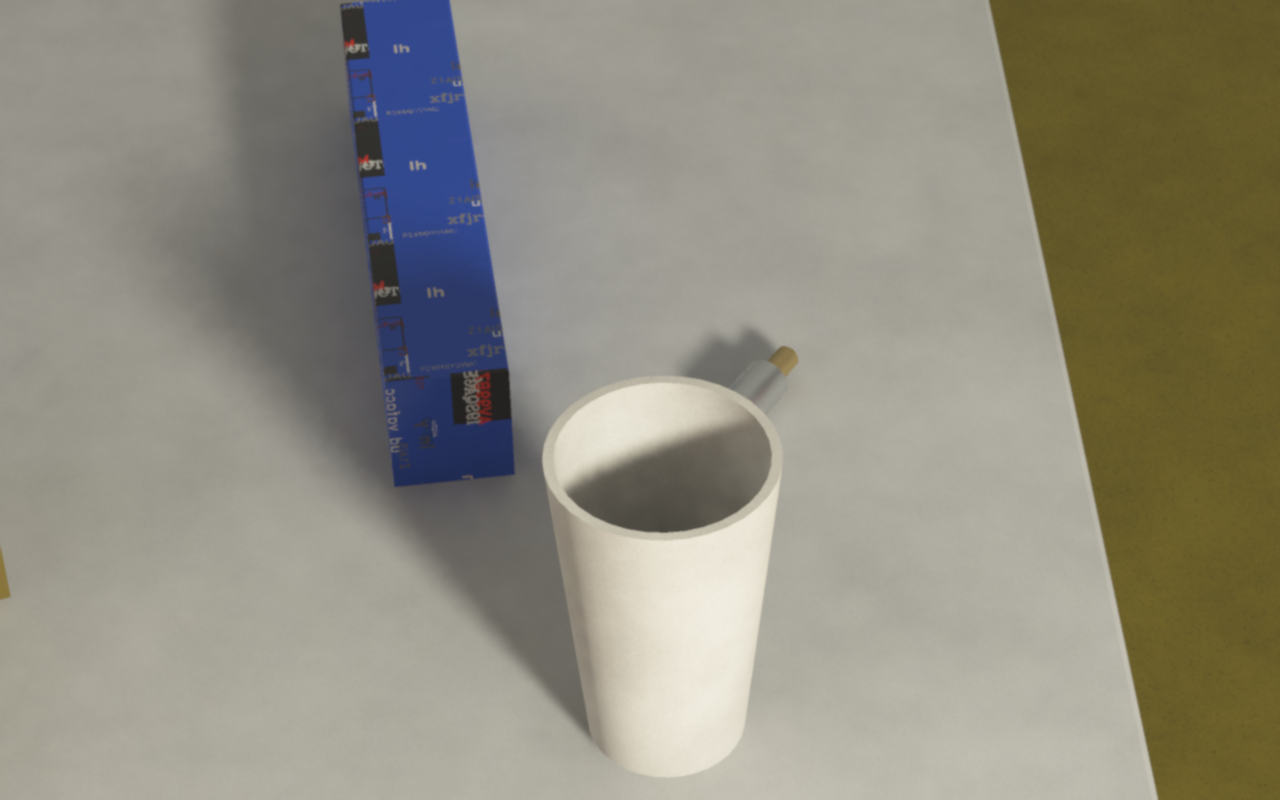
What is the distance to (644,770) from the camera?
100.4 cm

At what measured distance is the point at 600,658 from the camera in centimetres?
97.4

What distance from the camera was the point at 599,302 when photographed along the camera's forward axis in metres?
1.162

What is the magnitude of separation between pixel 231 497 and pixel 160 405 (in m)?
0.051

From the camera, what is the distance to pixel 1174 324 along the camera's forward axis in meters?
2.413

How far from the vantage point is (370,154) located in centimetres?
114.9

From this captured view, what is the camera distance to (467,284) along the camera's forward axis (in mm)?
1099

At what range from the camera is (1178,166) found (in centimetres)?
254.3

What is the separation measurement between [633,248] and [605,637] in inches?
9.75

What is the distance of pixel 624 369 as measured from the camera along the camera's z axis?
1136 millimetres

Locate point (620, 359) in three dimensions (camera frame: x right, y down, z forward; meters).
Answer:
(-0.006, -0.013, 1.140)

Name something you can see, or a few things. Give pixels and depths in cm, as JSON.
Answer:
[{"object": "box", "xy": [426, 245], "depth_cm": 111.3}]

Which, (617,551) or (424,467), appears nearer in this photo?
(617,551)

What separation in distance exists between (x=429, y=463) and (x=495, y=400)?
32 mm

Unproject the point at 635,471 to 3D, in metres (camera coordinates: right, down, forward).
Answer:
(-0.001, 0.020, 0.990)

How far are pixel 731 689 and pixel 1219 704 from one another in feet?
3.978

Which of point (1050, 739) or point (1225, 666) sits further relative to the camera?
point (1225, 666)
